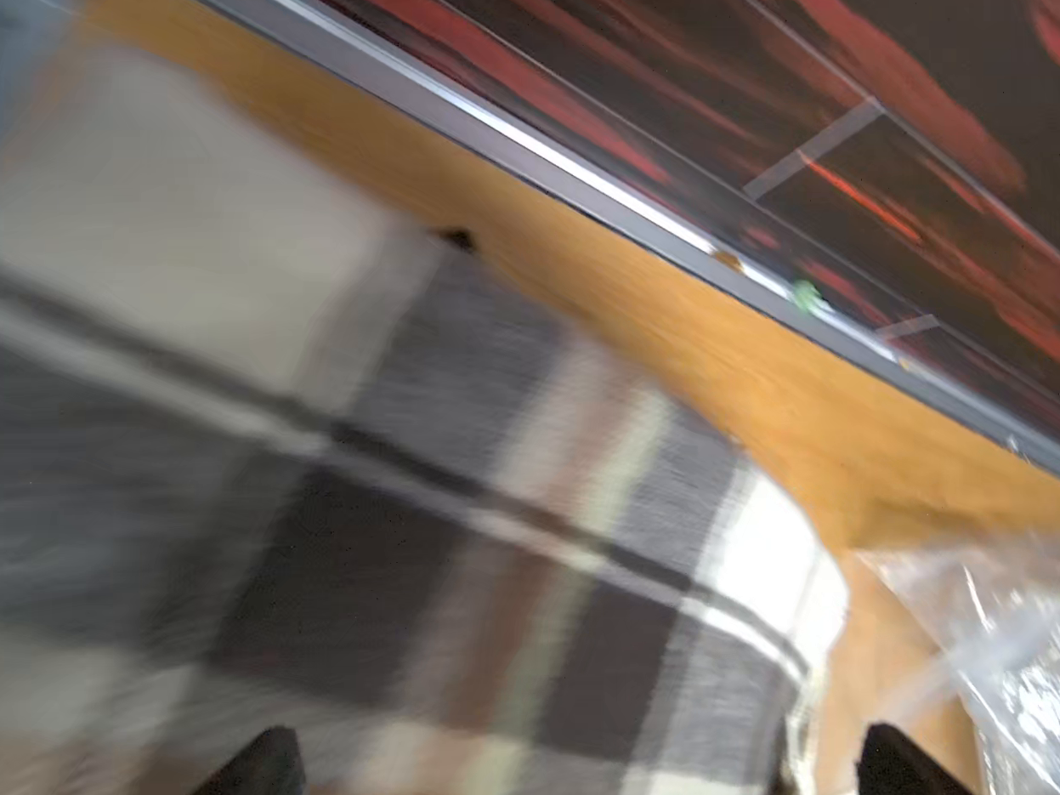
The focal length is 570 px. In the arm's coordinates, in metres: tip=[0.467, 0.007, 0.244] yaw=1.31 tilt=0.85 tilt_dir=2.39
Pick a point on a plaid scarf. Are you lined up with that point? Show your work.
Plaid scarf: pixel (438, 582)
Spot straight below the gripper: (438, 684)
Gap right in the image ≈ -0.003 m
Gap up in the image ≈ 0.024 m
Image right, in the arm's axes = (cos(yaw), sin(yaw)) = (cos(1.31), sin(1.31)) = (0.258, 0.966)
Image up, in the arm's axes = (-sin(yaw), cos(yaw)) = (-0.966, 0.258)
Move = gap right · image right + gap up · image up = -0.003 · (0.258, 0.966) + 0.024 · (-0.966, 0.258) = (-0.024, 0.003) m
Target = tip + move = (0.467, 0.007) + (-0.024, 0.003) = (0.443, 0.010) m
Distance to move = √((-0.024)² + 0.003²) = 0.024 m
Lined up (within 0.02 m)? 0.024 ≥ 0.02, so no
